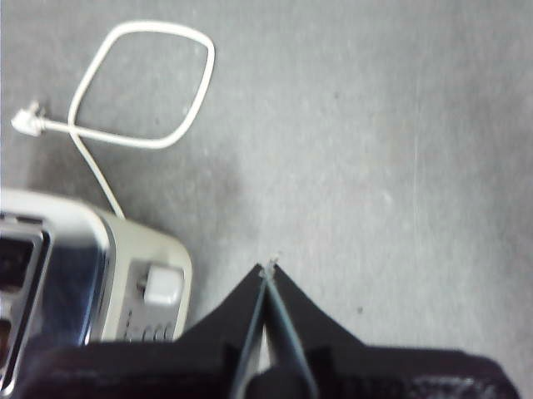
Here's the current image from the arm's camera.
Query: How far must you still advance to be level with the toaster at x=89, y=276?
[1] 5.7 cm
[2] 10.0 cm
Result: 2
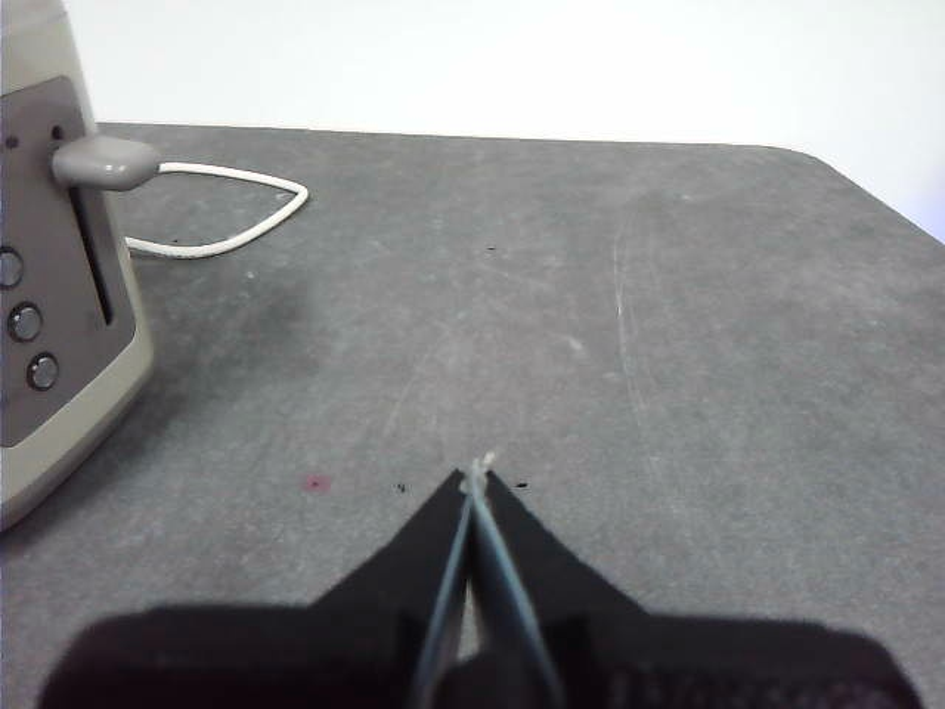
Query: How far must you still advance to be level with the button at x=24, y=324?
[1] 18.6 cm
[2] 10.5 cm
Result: 2
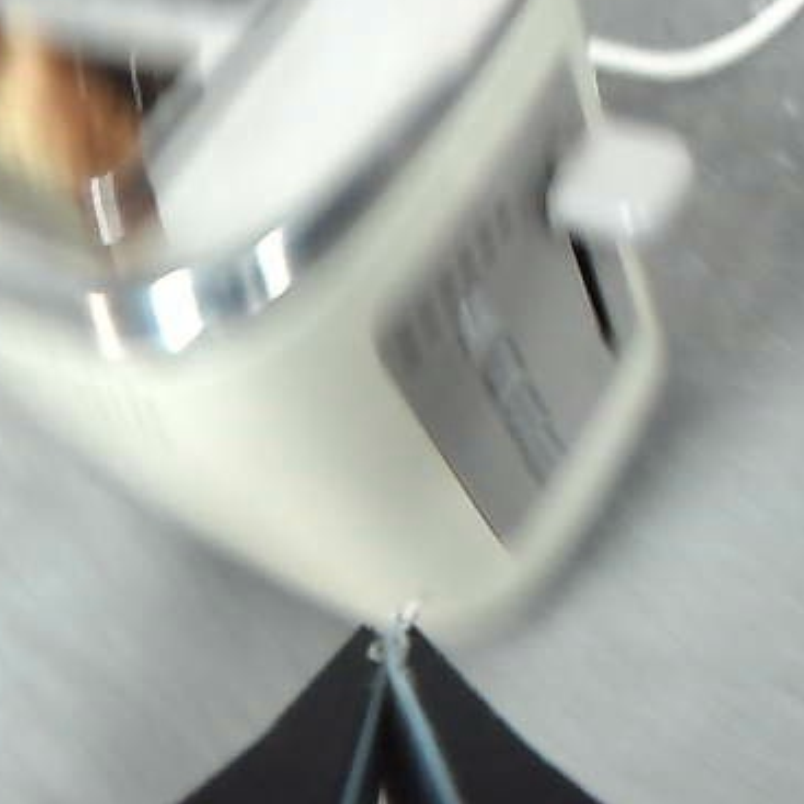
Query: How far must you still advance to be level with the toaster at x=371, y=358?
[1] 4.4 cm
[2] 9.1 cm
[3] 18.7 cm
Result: 2
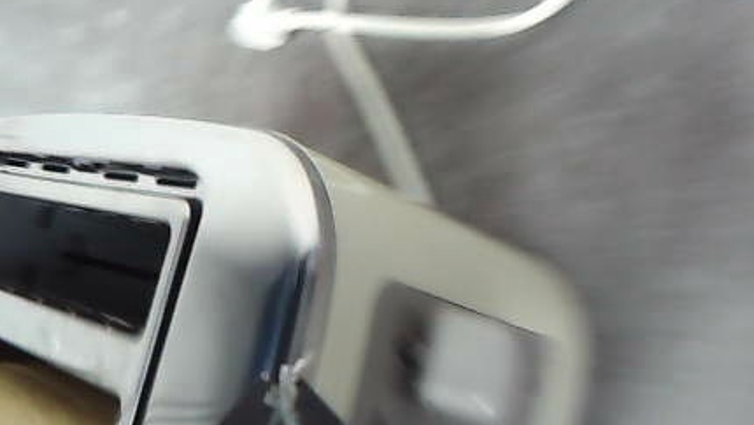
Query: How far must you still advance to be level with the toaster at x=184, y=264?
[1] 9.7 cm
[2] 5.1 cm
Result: 1
